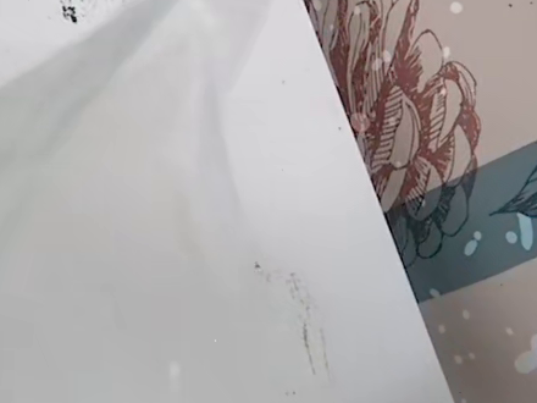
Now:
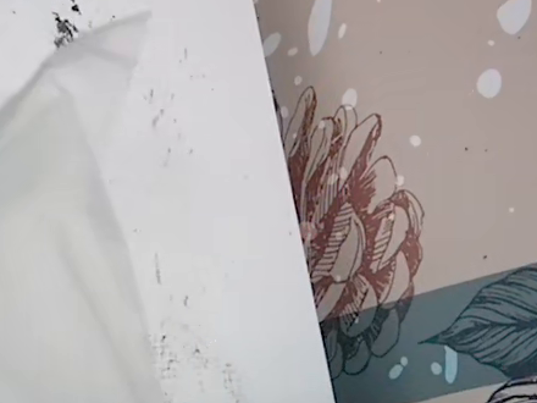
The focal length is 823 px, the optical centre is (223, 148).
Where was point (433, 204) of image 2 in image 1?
[484, 70]
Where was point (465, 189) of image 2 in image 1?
[516, 48]
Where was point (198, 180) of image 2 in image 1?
[232, 94]
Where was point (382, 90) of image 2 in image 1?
out of view
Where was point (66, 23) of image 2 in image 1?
out of view
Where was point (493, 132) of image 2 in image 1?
out of view
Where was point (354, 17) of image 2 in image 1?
out of view
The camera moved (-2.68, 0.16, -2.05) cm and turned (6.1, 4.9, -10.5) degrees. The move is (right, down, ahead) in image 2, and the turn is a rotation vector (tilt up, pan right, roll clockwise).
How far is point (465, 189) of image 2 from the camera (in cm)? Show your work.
Match in image 1: (516, 48)
Lens distortion: small, but non-square pixels can throw off triangulation
Depth ≈ 73.2 cm
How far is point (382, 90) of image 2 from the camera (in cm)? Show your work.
Match in image 1: out of view, so can't triangulate
Depth ≈ 79.8 cm
